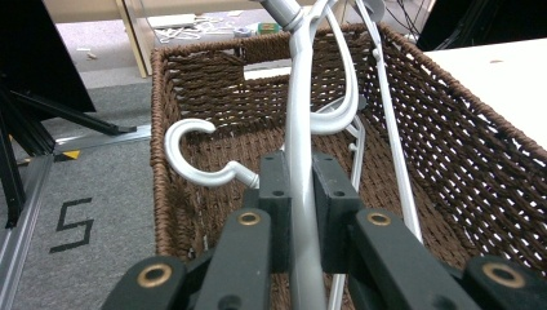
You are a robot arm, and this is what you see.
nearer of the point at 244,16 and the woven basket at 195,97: the woven basket at 195,97
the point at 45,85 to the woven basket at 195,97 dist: 114 cm
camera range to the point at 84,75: 167 cm
